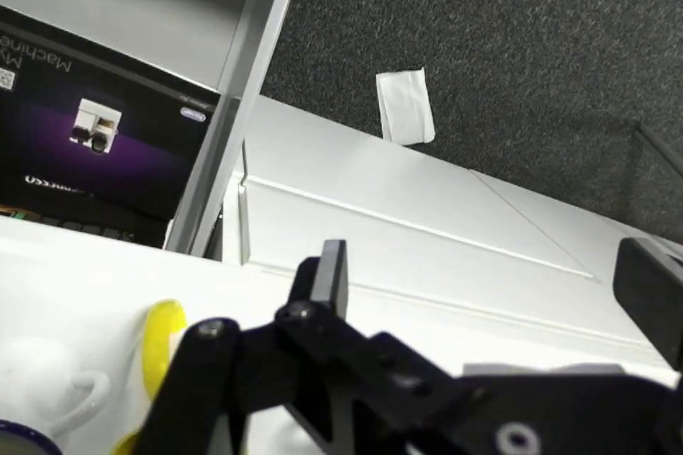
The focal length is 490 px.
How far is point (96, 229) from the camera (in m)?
0.51
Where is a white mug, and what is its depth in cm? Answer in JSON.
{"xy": [22, 391], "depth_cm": 30.3}
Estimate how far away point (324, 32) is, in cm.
117.5
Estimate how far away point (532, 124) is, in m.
1.44
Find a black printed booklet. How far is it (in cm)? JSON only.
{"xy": [73, 119], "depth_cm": 46.6}
